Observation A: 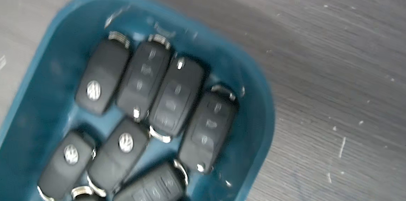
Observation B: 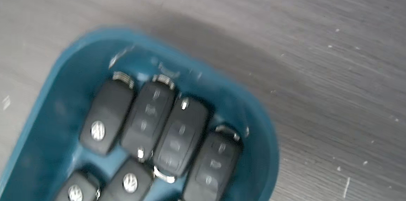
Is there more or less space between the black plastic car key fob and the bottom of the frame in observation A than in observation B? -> More.
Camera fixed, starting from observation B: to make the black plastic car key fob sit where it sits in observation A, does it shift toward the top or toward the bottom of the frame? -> Toward the top.
